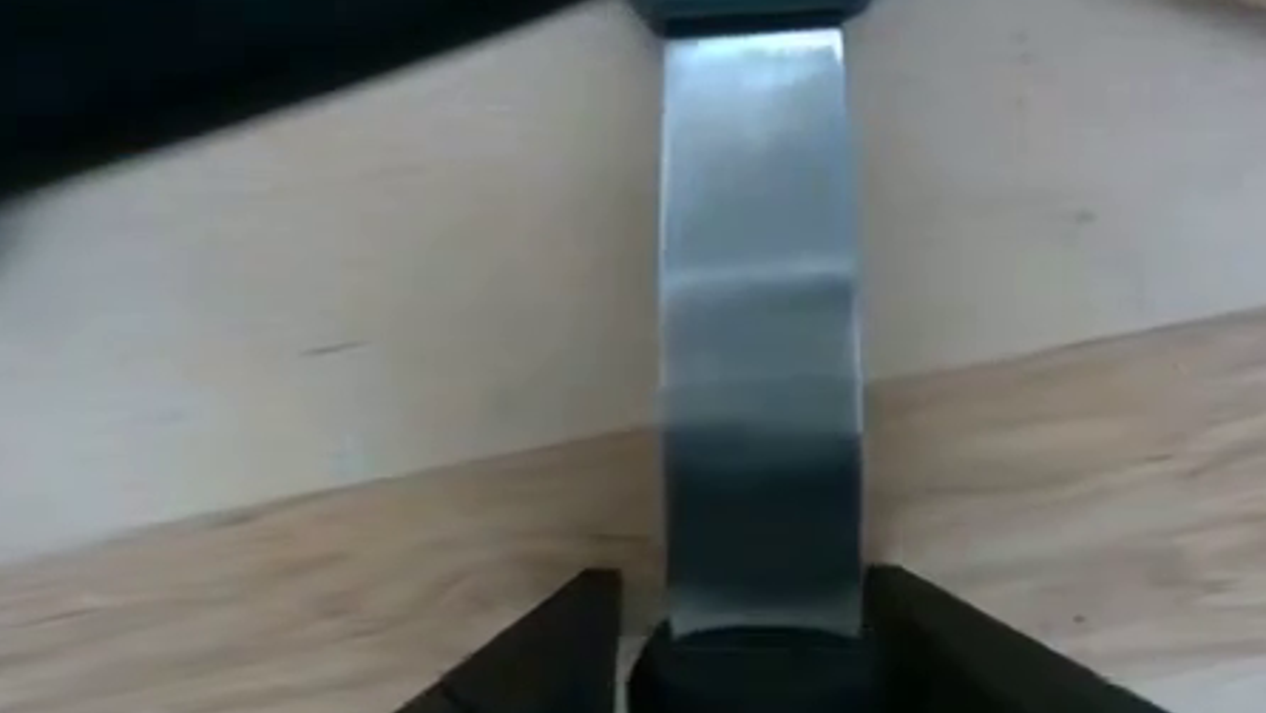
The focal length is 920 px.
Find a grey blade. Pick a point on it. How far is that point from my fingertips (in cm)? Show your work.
Where the fingertips would meet: pixel (744, 612), depth ≈ 11.0 cm
Grey blade: pixel (756, 186), depth ≈ 7.7 cm
Forward = object depth − fingertip depth = 7.7 − 11.0 = -3.3 cm
Right of the fingertips ≈ -0.2 cm
Down from the fingertips ≈ -4.1 cm
Straight-line distance = √(forward² + right² + down²) = √((-3.3)² + (-0.2)² + (-4.1)²) = 5.3 cm
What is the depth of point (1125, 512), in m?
0.098
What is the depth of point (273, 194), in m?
0.084
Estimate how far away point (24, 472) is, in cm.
9.2
